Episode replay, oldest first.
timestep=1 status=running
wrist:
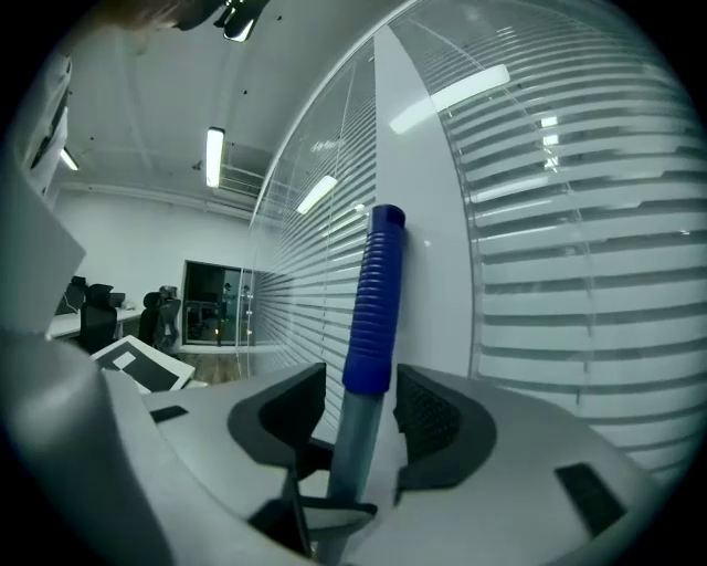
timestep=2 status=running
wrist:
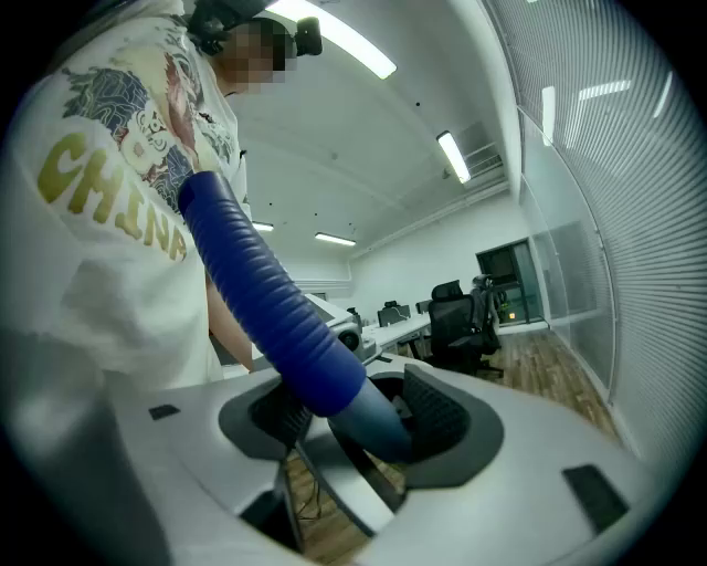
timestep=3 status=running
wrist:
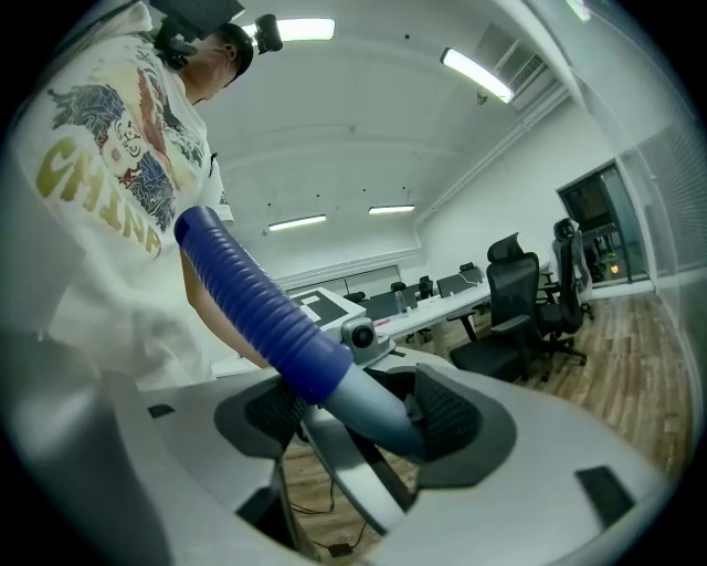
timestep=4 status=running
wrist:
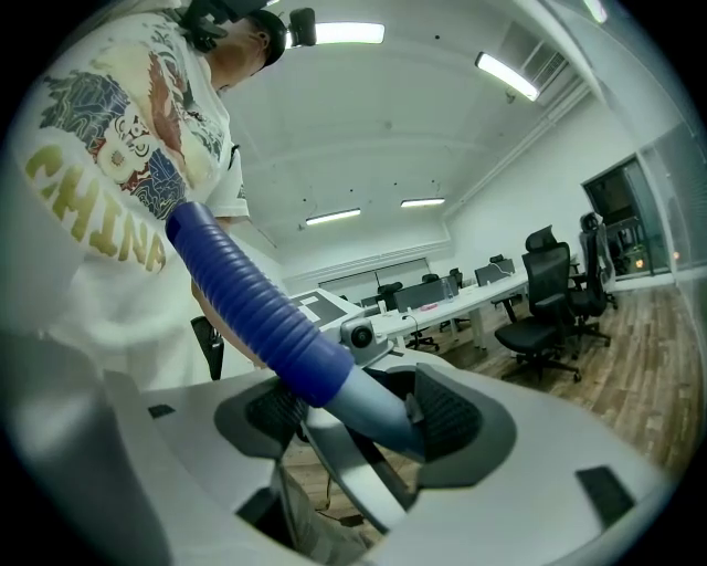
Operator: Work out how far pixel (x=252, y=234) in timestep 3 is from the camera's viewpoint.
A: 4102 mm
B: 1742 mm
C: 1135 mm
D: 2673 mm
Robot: A
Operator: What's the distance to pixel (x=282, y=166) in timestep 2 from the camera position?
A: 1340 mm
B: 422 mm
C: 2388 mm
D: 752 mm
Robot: C
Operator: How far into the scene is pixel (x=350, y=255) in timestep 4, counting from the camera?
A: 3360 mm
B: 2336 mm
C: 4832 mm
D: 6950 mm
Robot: C
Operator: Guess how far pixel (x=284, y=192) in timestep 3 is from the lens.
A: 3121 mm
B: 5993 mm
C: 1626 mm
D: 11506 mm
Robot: A
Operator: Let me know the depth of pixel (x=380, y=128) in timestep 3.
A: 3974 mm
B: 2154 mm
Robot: B
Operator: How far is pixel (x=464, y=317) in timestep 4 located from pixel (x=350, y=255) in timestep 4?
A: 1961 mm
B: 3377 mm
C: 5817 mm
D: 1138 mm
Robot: B
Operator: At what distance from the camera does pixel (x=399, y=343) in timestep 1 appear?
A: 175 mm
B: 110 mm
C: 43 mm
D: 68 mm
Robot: A
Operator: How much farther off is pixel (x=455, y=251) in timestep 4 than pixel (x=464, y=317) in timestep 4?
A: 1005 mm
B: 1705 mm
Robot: B
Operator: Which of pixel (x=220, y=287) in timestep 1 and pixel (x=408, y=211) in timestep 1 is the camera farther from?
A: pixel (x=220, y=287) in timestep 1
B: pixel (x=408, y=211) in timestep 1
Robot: A
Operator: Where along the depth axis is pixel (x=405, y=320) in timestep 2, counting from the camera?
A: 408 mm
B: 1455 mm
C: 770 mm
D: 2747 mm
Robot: D
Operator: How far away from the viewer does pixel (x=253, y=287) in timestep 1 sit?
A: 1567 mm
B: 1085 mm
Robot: B
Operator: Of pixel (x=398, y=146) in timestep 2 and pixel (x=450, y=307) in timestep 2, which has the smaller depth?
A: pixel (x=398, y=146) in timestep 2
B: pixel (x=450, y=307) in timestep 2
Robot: B
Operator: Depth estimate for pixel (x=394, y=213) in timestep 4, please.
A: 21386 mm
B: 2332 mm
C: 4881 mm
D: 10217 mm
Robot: C
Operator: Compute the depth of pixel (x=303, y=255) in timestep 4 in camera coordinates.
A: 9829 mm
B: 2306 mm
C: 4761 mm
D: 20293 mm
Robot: C
